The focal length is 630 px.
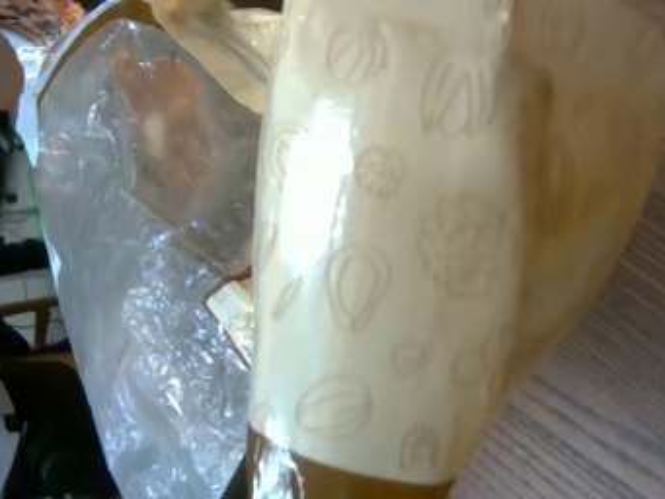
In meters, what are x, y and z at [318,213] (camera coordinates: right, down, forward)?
(-0.001, -0.004, 0.063)

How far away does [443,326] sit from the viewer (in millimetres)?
63

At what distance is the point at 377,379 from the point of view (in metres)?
0.062

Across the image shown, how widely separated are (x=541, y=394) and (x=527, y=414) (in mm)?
13

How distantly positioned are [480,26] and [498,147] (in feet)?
0.040

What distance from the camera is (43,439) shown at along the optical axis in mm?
395

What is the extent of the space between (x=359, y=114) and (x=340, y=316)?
2.0 centimetres

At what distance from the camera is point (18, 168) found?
290.7cm

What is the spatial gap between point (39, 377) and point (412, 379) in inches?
15.70

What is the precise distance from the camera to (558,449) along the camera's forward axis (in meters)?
0.302

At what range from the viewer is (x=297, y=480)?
0.063 metres

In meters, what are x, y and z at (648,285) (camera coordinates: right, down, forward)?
(0.136, 0.015, 0.271)

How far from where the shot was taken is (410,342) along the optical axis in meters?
0.062

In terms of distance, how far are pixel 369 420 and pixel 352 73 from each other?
1.35 inches

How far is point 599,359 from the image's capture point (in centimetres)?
28.7

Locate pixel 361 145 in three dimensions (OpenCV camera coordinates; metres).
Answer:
(0.003, -0.010, 0.062)

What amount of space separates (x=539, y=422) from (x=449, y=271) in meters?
0.274

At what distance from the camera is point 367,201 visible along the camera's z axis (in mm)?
62
